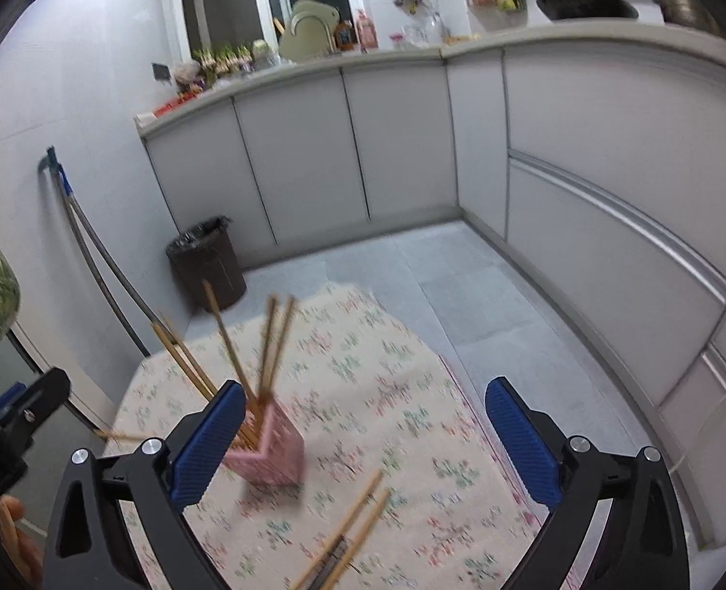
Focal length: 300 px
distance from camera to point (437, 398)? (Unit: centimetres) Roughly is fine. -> About 36 cm
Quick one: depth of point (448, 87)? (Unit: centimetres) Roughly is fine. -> About 93 cm
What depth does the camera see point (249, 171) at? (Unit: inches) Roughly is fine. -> About 40 in
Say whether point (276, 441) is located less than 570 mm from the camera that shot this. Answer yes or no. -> Yes
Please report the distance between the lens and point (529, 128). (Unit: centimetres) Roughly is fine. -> About 61 cm
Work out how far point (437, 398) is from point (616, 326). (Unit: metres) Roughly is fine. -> About 0.50 m
